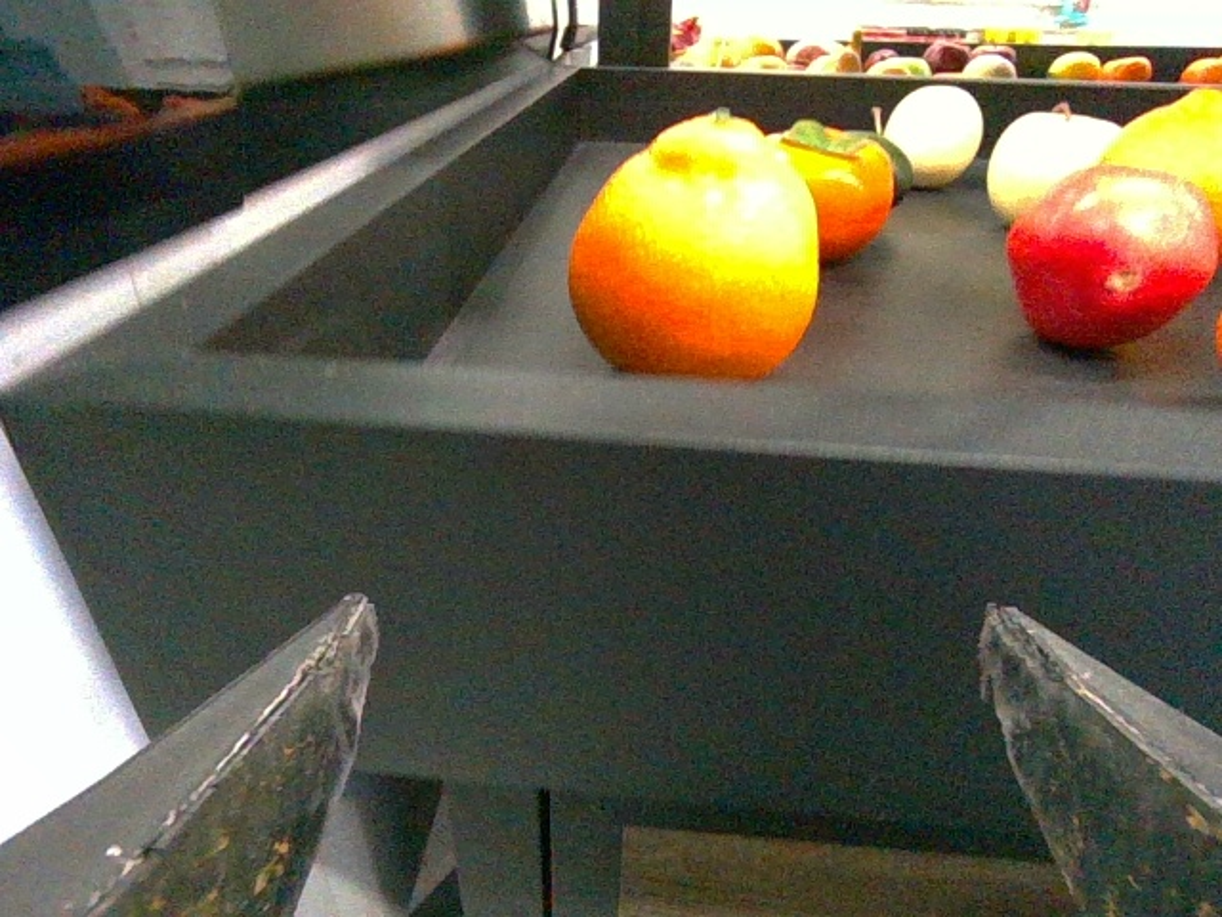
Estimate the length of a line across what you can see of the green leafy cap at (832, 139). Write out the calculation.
Real size ≈ 3.9 cm
Endpoints: (791, 128), (861, 147)
Size in the image = √((861 - 791)² + (147 - 128)²) = 73 px
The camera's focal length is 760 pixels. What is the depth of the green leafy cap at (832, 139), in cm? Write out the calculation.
Depth = focal length · real size / size in the image = 760 · 3.9 / 73 = 40.6 cm
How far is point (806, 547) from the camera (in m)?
0.14
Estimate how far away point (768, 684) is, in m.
0.16
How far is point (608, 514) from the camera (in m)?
0.14
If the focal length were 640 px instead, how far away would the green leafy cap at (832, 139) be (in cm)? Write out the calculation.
Depth = focal length · real size / size in the image = 640 · 3.9 / 73 = 34.2 cm
